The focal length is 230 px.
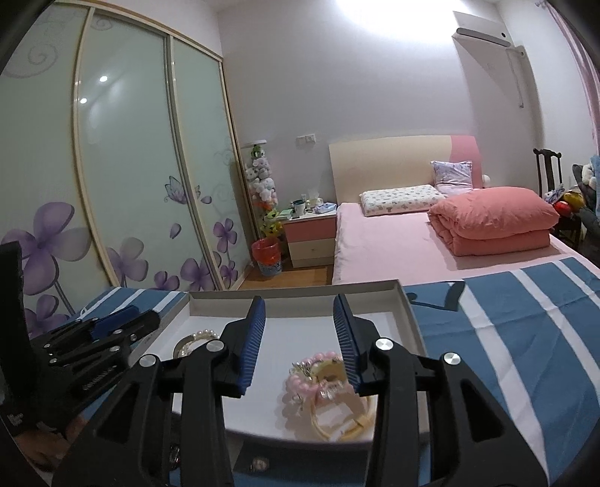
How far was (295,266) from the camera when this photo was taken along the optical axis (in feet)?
6.755

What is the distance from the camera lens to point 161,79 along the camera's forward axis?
3.500 ft

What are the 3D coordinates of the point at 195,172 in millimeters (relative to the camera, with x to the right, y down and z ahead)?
(-744, -503, 1485)

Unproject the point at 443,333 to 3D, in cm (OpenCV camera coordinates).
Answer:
(16.3, 10.3, 21.1)

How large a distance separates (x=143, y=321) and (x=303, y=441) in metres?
0.159

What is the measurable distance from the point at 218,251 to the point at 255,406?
1.635m

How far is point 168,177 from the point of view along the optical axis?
1.248 m

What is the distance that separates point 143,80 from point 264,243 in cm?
166.6

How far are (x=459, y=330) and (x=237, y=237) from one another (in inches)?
77.09

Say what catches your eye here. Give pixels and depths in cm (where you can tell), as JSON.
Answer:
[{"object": "red bin", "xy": [266, 257], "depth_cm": 194.3}, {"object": "striped cloth", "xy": [525, 330]}, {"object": "white pearl bracelet", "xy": [202, 334]}, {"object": "flowered wardrobe", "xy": [123, 180], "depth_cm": 89.7}, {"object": "pink bead bracelet", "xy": [300, 386]}, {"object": "shallow white box", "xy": [409, 311], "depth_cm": 22.3}]

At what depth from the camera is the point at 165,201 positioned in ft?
3.999

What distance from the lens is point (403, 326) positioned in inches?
9.03

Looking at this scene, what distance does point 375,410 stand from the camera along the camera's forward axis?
13.7 cm

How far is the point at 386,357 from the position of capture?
0.223ft

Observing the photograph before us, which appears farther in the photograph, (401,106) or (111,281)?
(401,106)

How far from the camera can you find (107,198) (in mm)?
799

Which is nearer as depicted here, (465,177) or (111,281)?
(111,281)

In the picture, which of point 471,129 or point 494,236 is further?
point 471,129
